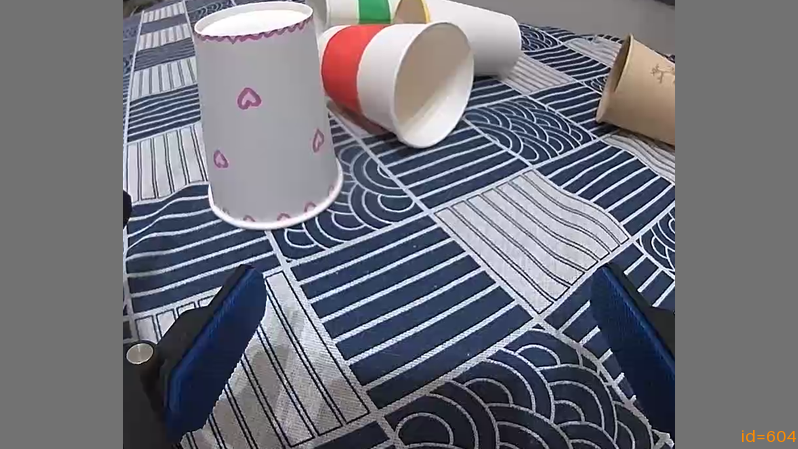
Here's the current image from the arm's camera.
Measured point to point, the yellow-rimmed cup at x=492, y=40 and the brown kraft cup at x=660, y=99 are 13.4 centimeters apart.
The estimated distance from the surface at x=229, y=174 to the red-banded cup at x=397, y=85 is 9.5 centimeters.
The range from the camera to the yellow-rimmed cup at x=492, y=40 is 27.7 centimeters.
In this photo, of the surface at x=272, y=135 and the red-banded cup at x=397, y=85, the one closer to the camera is the surface at x=272, y=135.
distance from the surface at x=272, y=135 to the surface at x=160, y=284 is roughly 8.4 centimeters
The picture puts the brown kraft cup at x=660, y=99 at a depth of 21.7 centimeters.
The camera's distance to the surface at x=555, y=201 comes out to 20.5 centimeters.
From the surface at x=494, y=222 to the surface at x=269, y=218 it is 10.7 centimeters.
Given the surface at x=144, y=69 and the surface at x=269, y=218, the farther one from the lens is the surface at x=144, y=69.
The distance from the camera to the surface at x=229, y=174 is 16.8 centimeters.
